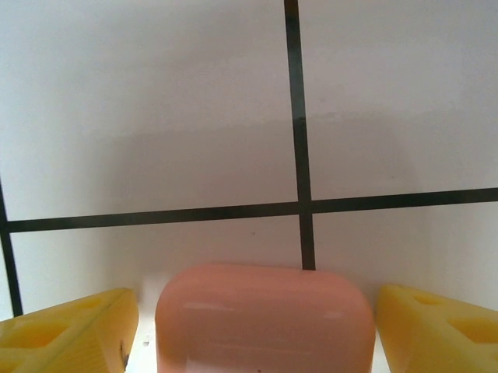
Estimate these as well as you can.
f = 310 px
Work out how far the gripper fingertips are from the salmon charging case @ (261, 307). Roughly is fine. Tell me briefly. The salmon charging case @ (261, 307) sits 15 millimeters from the gripper's fingertips.
